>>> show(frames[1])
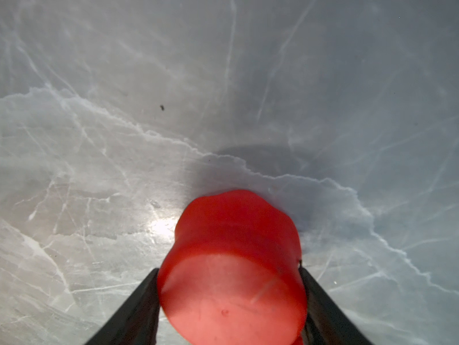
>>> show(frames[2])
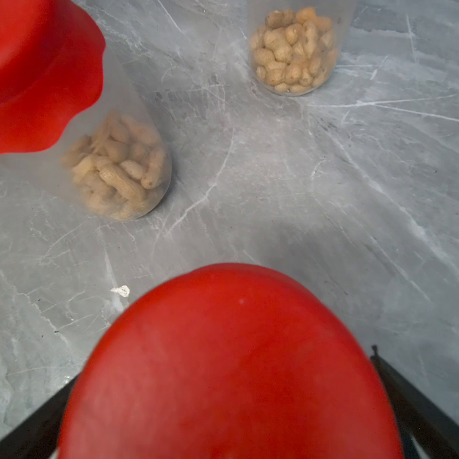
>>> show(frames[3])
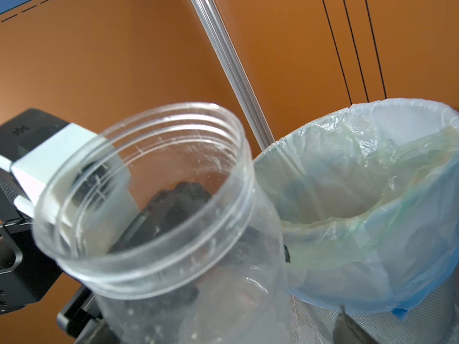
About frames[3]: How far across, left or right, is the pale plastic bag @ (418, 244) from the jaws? Best guess: 16.6 cm right.
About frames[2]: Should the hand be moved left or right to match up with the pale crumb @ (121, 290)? Should be left.
